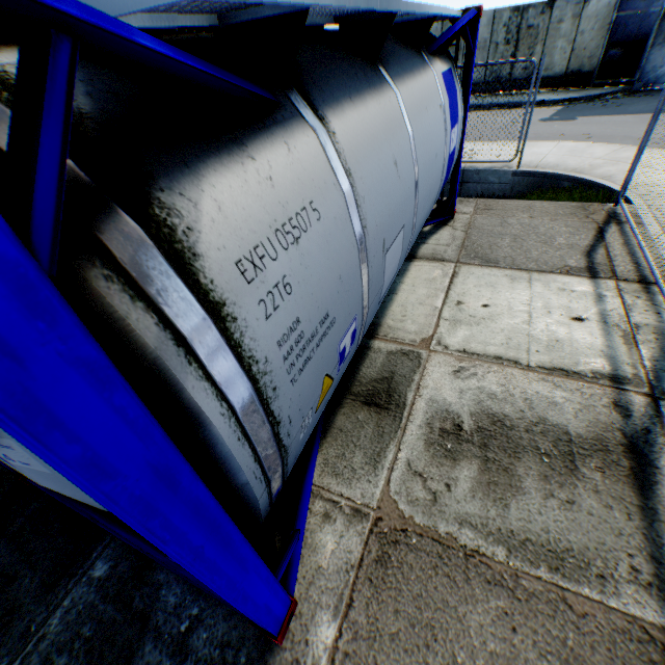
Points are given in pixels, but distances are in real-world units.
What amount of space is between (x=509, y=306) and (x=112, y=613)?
4.89m

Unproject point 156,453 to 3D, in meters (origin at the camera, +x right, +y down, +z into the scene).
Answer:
(-0.47, 0.33, 0.90)

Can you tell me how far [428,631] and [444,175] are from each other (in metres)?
4.99

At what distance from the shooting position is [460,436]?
3006 millimetres

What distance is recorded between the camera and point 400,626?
2.08 m

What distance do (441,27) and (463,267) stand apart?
1931 cm

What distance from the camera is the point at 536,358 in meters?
3.61

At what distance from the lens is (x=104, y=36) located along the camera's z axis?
72 centimetres

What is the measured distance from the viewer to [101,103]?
107 centimetres

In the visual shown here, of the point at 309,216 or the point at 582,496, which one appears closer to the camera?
the point at 309,216

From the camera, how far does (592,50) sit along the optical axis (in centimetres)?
1555

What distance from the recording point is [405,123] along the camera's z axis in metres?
2.92

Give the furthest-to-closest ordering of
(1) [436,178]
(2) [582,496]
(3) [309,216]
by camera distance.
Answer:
(1) [436,178]
(2) [582,496]
(3) [309,216]

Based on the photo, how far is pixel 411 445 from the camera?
299 cm

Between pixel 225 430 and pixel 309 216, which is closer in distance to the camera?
pixel 225 430

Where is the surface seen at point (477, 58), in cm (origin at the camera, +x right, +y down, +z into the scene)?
(755, -1427, 1733)

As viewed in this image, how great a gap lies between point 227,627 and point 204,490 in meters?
1.76

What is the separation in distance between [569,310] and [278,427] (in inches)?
165

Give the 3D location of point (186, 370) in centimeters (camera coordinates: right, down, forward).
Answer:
(-47, 12, 106)

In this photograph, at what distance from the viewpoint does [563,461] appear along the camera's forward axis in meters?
2.74

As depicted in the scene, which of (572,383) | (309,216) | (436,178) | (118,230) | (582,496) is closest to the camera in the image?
(118,230)

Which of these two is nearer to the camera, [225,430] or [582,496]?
[225,430]

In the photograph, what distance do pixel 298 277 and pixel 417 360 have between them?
2.54m
